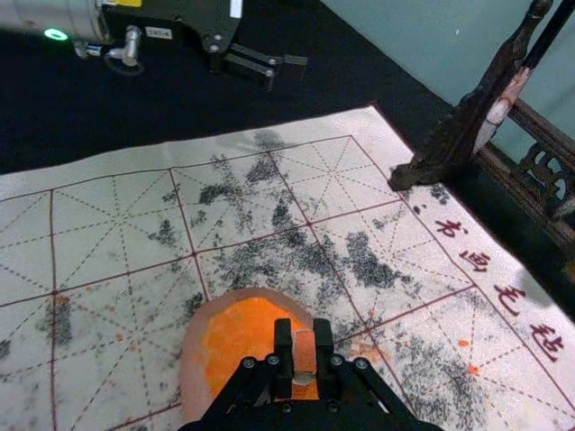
| depth gap the surface at column 159, row 164 vs the block seen at column 304, row 348 | 0.186 m |
| line length the surface at column 338, row 371 to the surface at column 489, row 157 | 0.243 m |
| depth reading for the dish seen at column 194, row 360 | 0.210 m |
| range the block seen at column 304, row 348 to the dish seen at column 194, row 360 | 0.095 m |
| the surface at column 491, row 251 observed depth | 0.303 m |
| the surface at column 338, row 371 observed depth | 0.131 m |
| camera depth of the surface at column 281, row 225 | 0.301 m |
